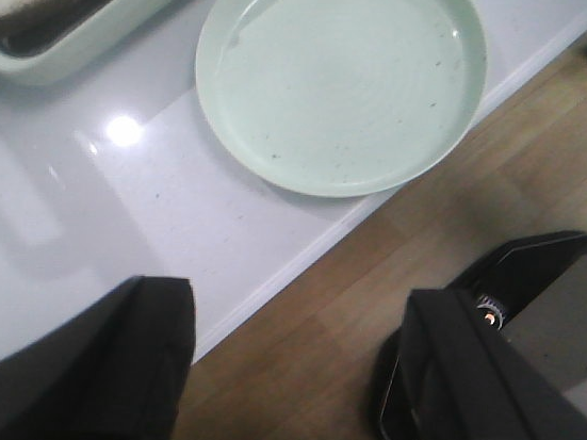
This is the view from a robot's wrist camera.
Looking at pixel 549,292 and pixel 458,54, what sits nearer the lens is pixel 458,54.
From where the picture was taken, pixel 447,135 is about 32 cm away.
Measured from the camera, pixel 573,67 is 110 cm away.
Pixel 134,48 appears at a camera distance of 37 cm.
